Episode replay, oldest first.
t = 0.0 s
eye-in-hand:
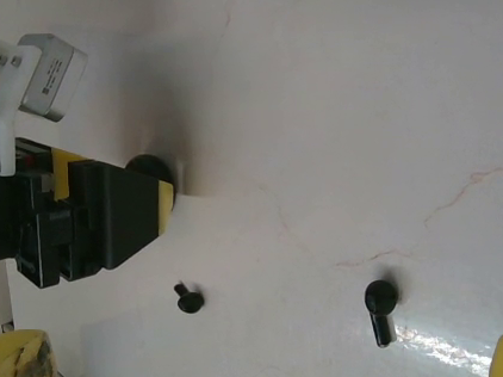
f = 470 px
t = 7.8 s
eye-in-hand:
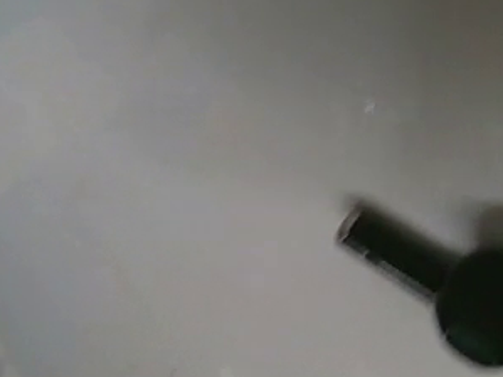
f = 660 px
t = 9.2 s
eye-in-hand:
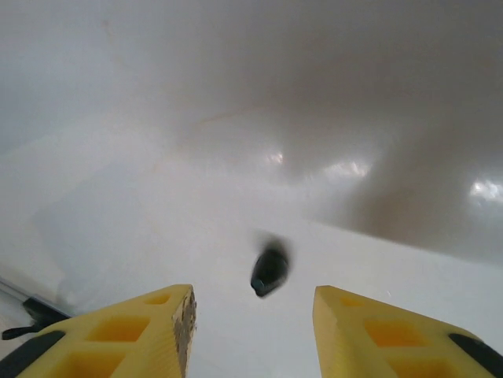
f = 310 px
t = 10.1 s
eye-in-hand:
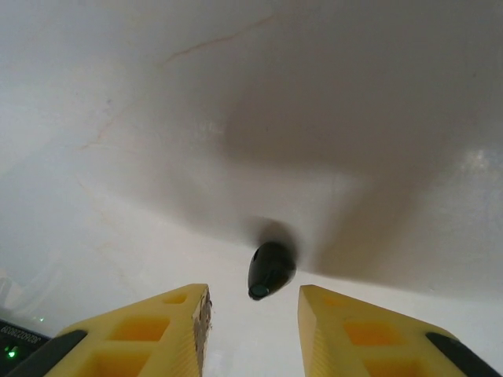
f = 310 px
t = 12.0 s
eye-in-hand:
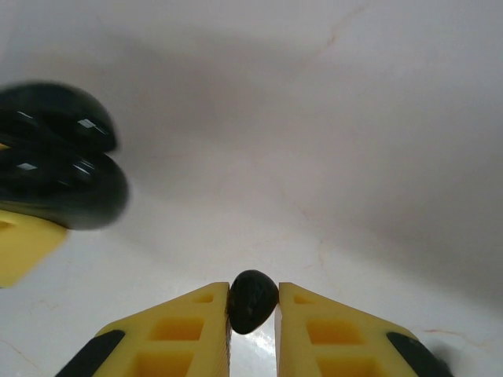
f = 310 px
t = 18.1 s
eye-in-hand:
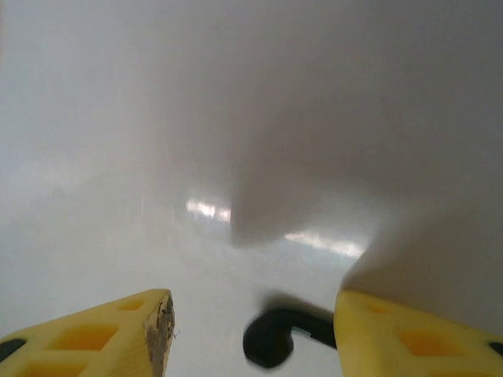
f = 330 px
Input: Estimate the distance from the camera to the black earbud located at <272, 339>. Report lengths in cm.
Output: 9.9 cm
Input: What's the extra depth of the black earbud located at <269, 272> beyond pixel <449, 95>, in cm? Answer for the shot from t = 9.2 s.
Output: 5.2 cm
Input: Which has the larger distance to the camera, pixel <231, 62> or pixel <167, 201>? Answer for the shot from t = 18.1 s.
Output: Pixel <167, 201>
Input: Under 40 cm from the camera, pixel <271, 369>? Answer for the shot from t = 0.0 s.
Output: Yes
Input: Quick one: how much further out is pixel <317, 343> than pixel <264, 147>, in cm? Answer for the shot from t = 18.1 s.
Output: 2.3 cm
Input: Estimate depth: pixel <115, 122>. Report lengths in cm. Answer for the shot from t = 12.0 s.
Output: 23.6 cm
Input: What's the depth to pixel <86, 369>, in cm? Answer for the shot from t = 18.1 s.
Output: 5.5 cm
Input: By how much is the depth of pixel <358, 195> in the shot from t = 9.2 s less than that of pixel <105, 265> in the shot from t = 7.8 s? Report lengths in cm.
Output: 6.4 cm
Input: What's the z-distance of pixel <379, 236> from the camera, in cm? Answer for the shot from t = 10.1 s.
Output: 8.0 cm
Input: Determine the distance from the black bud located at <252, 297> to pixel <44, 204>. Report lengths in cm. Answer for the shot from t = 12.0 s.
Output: 7.0 cm
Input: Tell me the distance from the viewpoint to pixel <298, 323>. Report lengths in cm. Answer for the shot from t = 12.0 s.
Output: 6.7 cm
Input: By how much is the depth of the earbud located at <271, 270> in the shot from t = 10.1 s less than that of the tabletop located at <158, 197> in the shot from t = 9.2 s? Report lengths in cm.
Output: 5.3 cm
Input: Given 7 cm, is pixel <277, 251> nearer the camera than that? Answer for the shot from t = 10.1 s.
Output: No
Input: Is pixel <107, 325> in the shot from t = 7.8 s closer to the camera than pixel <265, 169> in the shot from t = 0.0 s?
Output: Yes
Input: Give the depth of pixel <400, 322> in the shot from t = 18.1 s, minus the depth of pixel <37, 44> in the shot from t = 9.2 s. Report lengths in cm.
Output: -4.9 cm
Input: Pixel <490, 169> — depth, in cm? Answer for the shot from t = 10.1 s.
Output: 6.0 cm
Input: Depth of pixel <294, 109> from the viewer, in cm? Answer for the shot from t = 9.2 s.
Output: 8.8 cm
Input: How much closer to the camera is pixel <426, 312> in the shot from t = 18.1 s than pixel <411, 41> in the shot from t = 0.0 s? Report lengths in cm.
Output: 11.0 cm
